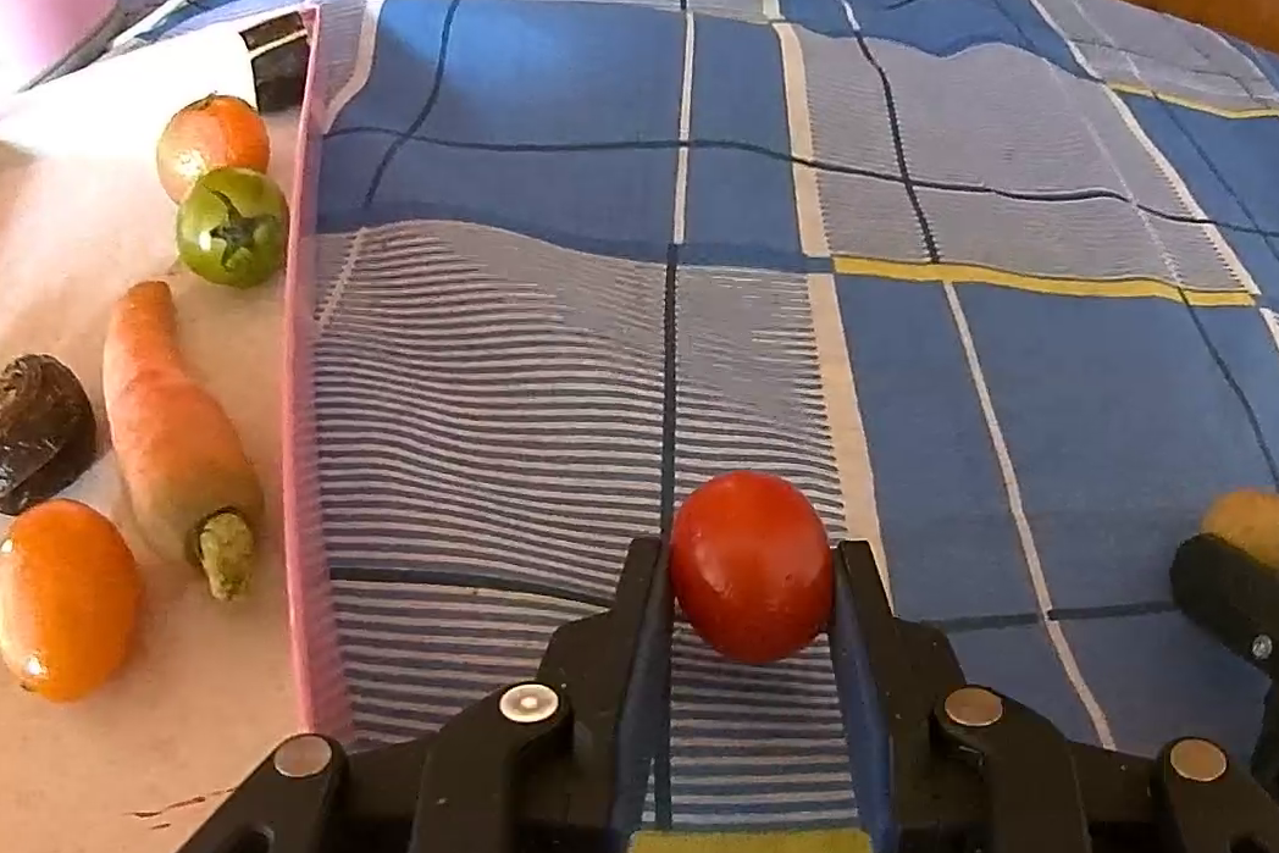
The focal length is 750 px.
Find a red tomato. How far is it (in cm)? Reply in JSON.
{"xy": [749, 566], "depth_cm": 10.8}
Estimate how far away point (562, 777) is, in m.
0.069
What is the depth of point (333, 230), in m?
0.194
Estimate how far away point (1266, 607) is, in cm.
11.5
